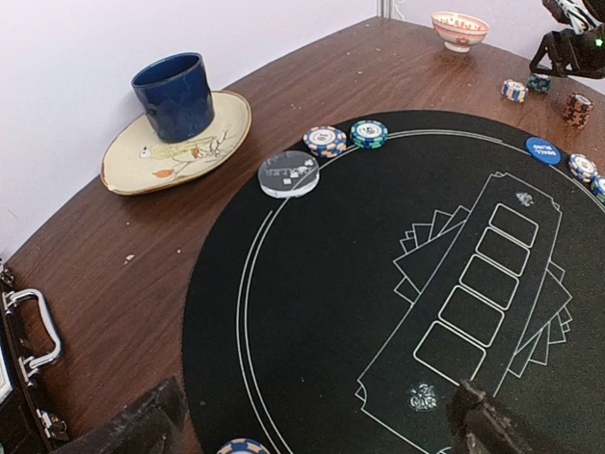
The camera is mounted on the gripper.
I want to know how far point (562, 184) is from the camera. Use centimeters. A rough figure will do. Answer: 28 centimeters.
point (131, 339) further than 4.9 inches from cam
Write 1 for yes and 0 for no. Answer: 1
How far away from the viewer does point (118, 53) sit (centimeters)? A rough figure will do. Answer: 33 centimeters.
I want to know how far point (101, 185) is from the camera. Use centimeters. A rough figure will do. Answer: 36 centimeters.
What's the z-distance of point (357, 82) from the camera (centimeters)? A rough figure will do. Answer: 44 centimeters.
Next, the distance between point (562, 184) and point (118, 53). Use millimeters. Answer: 555 millimeters.
